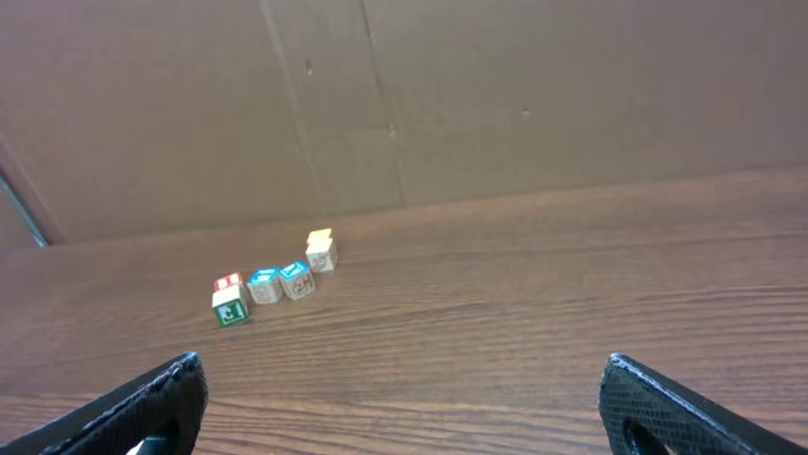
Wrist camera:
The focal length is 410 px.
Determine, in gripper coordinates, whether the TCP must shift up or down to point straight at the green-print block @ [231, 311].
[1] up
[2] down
[2]
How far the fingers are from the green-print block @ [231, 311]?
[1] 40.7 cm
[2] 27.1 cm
[1]
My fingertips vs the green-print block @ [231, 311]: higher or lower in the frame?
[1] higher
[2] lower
[2]
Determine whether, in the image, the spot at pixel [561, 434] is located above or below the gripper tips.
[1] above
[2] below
[2]
